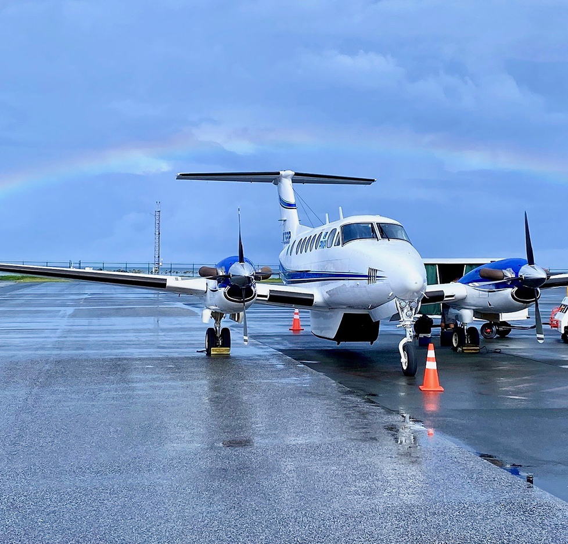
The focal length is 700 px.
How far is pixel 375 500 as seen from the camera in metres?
5.58

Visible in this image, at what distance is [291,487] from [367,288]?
8.15 meters

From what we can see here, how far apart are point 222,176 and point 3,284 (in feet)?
191

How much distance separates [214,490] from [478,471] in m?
2.43

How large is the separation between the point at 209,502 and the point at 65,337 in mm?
15407

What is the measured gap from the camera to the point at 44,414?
896 centimetres

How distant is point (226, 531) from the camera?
4883 millimetres

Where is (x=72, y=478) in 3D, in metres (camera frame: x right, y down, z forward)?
(-1.86, 1.81, 6.16)

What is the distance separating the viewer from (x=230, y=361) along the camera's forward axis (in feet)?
48.4

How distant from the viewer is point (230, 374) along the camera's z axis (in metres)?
12.8

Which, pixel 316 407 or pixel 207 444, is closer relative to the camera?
pixel 207 444

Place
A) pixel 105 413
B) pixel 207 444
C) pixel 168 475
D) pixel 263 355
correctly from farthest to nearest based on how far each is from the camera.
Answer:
1. pixel 263 355
2. pixel 105 413
3. pixel 207 444
4. pixel 168 475

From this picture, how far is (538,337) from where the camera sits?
1450 cm

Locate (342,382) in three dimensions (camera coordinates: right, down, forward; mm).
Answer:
(992, 1867, 11820)

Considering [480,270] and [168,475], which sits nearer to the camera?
[168,475]

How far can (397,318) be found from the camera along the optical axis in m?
14.0

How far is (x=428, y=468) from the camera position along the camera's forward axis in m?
6.54

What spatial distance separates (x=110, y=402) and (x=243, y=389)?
2.20 m

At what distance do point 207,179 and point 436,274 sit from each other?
8.30m

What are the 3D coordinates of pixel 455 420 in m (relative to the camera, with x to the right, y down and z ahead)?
(2.14, 1.85, 8.77)

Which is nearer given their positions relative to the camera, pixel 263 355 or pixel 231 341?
pixel 263 355

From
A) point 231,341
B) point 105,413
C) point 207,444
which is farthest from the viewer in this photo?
point 231,341

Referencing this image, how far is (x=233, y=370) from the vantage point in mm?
13344
